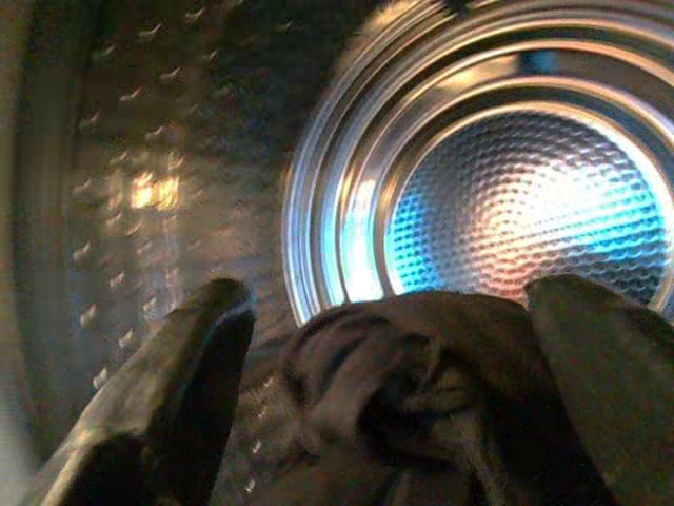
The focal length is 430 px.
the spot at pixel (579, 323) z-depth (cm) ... 8
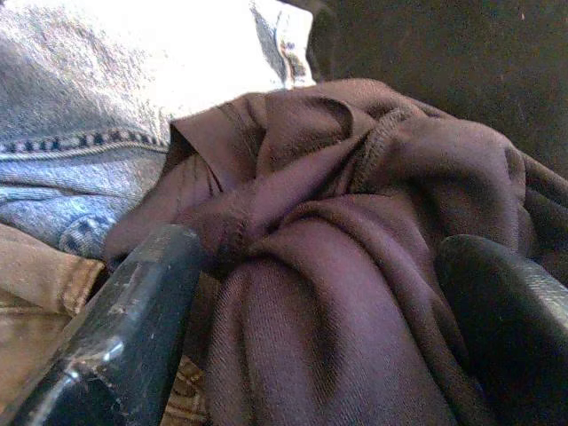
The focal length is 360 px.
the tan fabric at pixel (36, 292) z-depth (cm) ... 13
